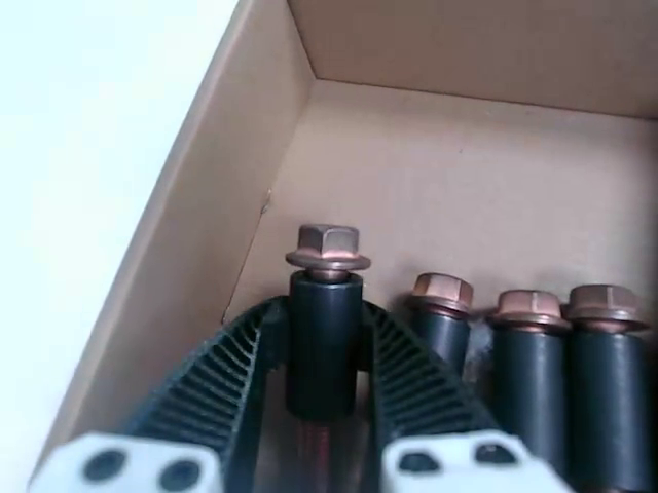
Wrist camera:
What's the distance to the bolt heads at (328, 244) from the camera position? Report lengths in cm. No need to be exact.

12 centimeters

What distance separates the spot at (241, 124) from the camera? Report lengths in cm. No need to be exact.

15 centimeters

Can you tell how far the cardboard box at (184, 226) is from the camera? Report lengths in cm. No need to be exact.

13 centimeters

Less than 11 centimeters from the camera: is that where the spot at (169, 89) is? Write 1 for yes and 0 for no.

0

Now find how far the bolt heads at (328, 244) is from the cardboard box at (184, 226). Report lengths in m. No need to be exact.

0.04 meters

